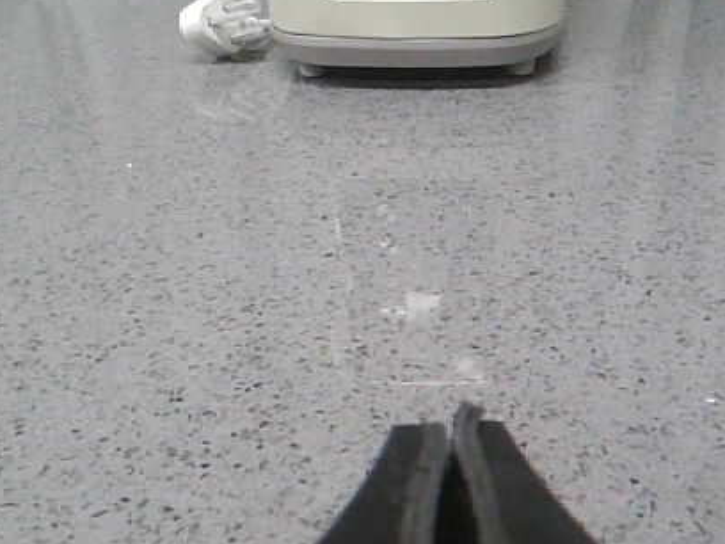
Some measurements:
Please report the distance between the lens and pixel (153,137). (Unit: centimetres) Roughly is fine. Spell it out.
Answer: Thirty-nine centimetres
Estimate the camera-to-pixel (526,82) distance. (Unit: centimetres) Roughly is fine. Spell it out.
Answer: Forty-three centimetres
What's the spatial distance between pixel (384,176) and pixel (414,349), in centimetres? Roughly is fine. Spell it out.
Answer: Twelve centimetres
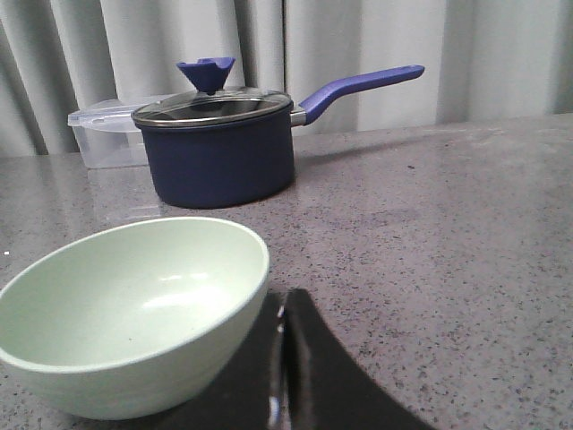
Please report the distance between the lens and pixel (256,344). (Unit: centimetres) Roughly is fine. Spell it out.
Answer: Nine centimetres
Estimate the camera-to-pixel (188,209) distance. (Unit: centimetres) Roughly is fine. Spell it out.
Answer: Forty-five centimetres
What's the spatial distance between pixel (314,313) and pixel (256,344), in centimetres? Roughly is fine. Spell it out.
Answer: Two centimetres
